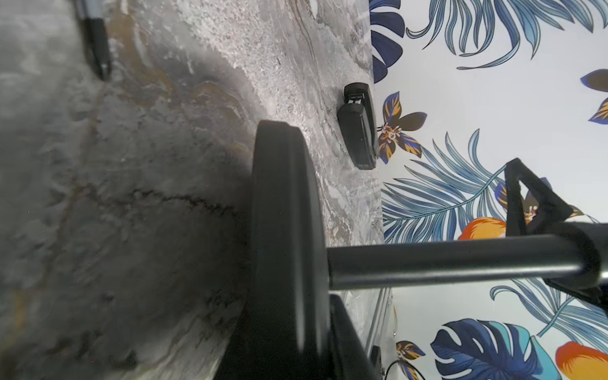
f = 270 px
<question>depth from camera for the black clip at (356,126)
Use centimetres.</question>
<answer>about 29 centimetres</answer>
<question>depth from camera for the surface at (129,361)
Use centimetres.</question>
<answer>about 9 centimetres</answer>
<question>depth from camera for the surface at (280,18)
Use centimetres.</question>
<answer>about 17 centimetres</answer>
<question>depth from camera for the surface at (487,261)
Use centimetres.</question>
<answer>about 11 centimetres</answer>
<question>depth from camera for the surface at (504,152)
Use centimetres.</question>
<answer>about 50 centimetres</answer>
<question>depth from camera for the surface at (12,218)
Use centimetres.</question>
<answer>about 6 centimetres</answer>
